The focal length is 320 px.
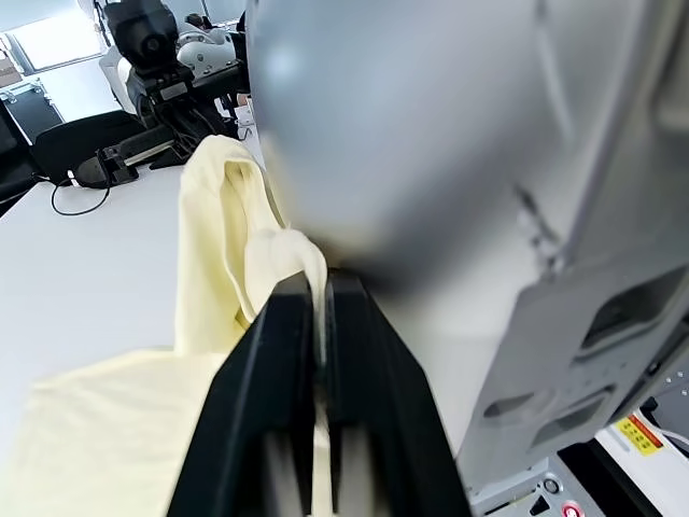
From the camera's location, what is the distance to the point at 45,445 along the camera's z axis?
297mm

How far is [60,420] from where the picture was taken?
12.49 inches

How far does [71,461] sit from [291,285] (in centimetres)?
34.7

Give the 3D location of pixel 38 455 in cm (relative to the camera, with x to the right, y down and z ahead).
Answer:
(-27.6, 16.7, 29.1)

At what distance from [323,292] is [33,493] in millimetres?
365

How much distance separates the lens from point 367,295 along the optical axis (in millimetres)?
72

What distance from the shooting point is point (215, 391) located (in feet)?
0.203

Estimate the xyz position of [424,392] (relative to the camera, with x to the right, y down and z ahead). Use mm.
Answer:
(16, 23, 61)

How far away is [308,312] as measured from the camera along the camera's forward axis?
69mm

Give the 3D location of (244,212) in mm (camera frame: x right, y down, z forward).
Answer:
(-42, -25, 140)

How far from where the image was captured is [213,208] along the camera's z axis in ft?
0.469

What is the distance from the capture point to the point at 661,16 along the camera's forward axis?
0.076 metres

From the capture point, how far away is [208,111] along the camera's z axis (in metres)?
0.248

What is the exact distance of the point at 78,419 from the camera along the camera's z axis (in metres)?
0.316

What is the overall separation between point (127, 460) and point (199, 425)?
0.300 meters
